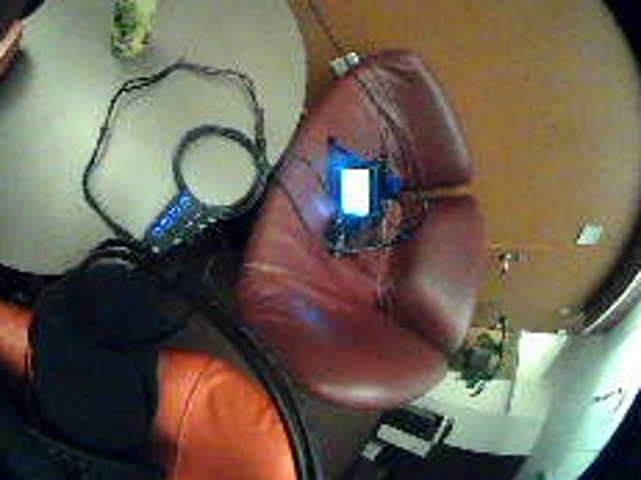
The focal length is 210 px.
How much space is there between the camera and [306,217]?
0.429 m

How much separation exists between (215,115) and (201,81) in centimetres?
6.8

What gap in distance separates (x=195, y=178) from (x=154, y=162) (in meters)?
0.071

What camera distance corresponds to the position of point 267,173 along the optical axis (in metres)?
0.376

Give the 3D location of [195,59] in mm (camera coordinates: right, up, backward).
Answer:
(-207, 312, -240)

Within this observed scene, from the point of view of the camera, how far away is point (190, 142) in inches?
10.46

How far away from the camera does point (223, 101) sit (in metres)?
0.296

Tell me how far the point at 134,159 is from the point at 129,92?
0.111m

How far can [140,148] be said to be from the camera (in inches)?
8.45

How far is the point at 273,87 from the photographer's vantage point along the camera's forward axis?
0.364m

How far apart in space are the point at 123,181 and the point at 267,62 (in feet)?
1.213

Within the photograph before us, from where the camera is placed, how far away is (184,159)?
26.8cm

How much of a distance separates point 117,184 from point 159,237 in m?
0.099

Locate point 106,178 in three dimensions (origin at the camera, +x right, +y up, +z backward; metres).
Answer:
(-0.287, 0.079, -0.185)

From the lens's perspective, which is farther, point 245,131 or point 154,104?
point 245,131

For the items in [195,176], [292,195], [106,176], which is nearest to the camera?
[106,176]

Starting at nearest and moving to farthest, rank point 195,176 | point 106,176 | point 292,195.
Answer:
point 106,176 → point 195,176 → point 292,195

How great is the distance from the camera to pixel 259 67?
332 mm

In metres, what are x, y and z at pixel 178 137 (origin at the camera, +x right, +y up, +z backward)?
(-0.217, 0.159, -0.256)

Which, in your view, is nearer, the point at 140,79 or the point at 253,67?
the point at 140,79

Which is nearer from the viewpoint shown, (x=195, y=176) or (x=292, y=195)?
(x=195, y=176)

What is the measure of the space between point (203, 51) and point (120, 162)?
0.815 ft

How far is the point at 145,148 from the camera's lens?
0.221 metres
